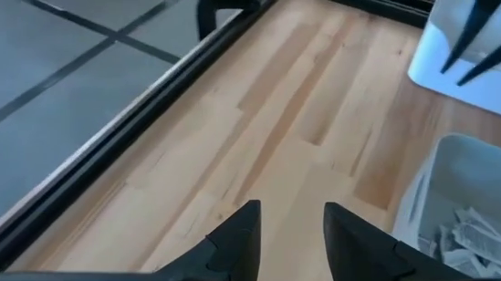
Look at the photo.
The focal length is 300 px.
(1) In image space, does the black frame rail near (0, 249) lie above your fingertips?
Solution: No.
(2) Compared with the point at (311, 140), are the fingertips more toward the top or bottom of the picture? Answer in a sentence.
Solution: The fingertips are nearer the bottom of the picture than the point at (311, 140).
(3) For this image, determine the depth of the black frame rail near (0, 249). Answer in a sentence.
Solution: The camera is 239 mm from the black frame rail near (0, 249).
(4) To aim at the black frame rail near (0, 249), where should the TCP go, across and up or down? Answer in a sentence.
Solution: That's 232 mm left and 89 mm down.
